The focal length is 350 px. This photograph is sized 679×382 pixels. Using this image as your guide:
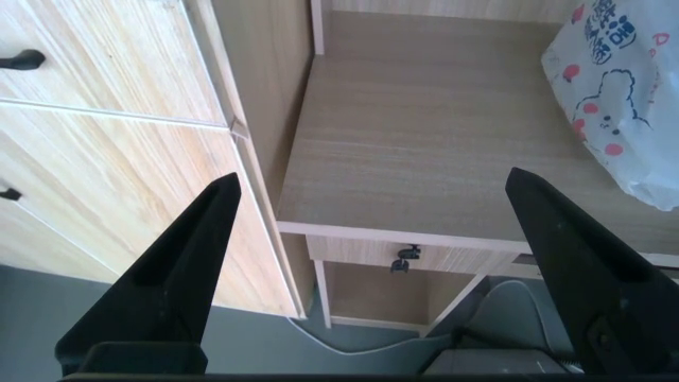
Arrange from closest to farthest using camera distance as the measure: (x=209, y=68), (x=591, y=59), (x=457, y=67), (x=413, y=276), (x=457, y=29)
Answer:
(x=209, y=68) < (x=591, y=59) < (x=457, y=67) < (x=457, y=29) < (x=413, y=276)

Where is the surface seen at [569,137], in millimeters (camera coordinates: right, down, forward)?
(333, -83, 490)

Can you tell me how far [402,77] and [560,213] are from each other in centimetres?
50.0

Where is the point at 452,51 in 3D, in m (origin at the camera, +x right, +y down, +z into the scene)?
(0.205, -0.249, 0.601)

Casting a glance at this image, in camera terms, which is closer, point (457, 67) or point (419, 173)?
point (419, 173)

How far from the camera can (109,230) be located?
625mm

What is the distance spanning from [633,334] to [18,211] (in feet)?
2.734

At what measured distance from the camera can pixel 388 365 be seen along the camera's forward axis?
95.2cm

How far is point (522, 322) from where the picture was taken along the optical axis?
101.0 centimetres

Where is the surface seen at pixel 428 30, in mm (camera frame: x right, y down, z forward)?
(172, -302, 636)

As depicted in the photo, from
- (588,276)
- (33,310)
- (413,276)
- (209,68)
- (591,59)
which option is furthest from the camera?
(33,310)

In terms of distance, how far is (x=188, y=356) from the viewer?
0.069m

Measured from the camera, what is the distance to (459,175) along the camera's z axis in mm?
451

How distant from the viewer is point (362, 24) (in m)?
0.641

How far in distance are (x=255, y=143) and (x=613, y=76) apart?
0.397 m

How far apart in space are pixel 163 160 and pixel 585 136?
1.645ft

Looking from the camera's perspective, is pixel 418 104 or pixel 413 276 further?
pixel 413 276

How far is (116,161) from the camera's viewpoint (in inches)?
16.88

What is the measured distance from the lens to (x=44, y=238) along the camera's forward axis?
2.407ft

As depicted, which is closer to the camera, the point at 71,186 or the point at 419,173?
the point at 419,173

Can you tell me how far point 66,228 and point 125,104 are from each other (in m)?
0.454

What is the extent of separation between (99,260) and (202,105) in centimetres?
65.4

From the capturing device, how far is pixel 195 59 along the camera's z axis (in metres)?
0.284
